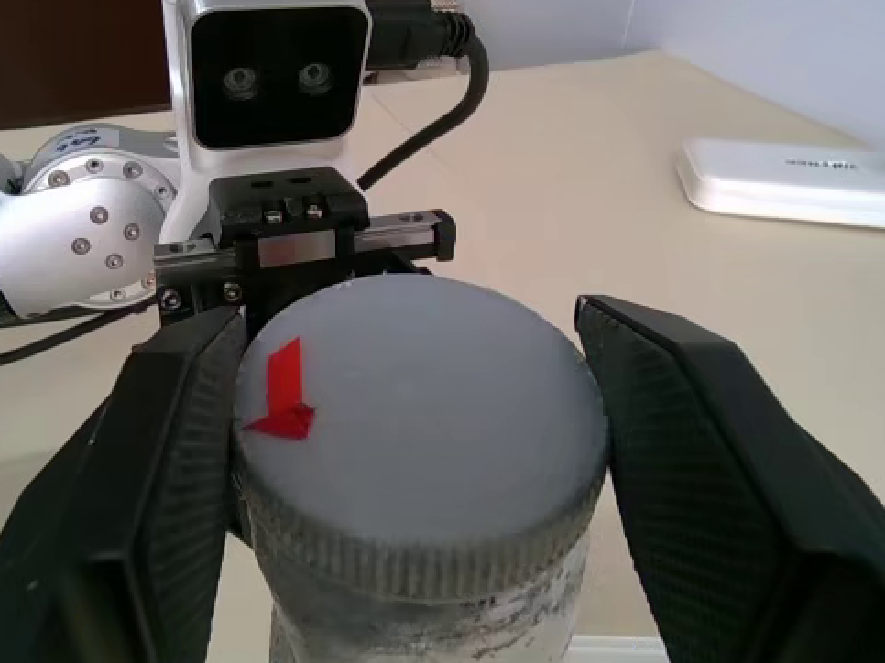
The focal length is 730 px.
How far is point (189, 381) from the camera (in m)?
0.076
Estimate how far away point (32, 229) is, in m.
0.235
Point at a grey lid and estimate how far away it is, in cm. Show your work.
Location: (447, 462)
Endpoints: (237, 436), (605, 436)
Span in pixels = 605 − 237 = 368 px
Real span ≈ 4.3 cm
Depth = focal length × real span / span in pixels = 730 × 4.3 / 368 = 8.5 cm
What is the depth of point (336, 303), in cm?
10.4
